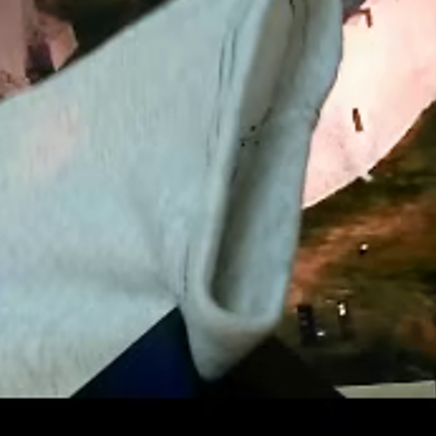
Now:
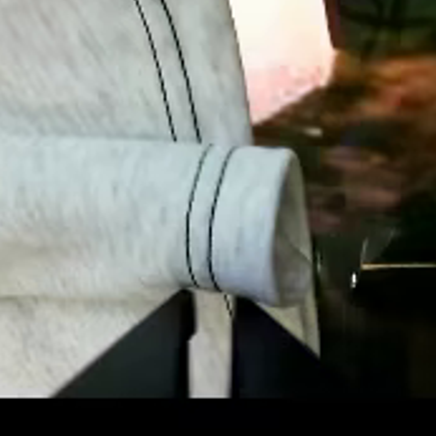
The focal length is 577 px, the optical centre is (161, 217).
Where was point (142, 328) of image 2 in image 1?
on the gripper
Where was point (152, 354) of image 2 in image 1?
on the gripper
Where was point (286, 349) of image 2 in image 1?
on the gripper
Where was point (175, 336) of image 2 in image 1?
on the gripper
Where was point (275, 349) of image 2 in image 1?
on the gripper
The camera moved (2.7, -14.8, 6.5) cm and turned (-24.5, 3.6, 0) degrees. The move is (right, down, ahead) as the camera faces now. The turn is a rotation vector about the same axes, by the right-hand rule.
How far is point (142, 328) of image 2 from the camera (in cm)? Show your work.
Match in image 1: it moves with the camera, so can't triangulate
Depth by eye ~ 13.4 cm
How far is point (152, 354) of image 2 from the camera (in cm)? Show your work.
Match in image 1: it moves with the camera, so can't triangulate
Depth by eye ~ 12.1 cm
